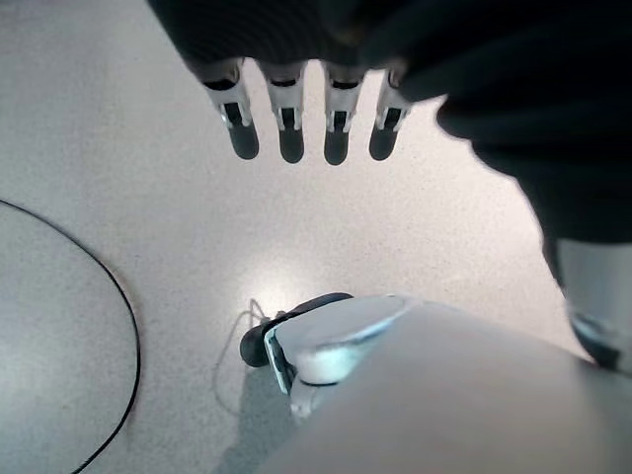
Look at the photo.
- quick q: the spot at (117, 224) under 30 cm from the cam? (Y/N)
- N
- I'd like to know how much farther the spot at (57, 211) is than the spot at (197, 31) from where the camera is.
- 36.8 cm more distance.
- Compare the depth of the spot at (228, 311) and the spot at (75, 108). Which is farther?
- The spot at (75, 108) is farther.
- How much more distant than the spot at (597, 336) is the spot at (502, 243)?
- Close to 37.3 cm.
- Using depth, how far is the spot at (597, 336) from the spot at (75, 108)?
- Around 65.9 cm, point to point.
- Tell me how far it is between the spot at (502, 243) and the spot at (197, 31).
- Looks like 51.5 cm.
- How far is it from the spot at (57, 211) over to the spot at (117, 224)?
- Estimated: 8.6 cm.
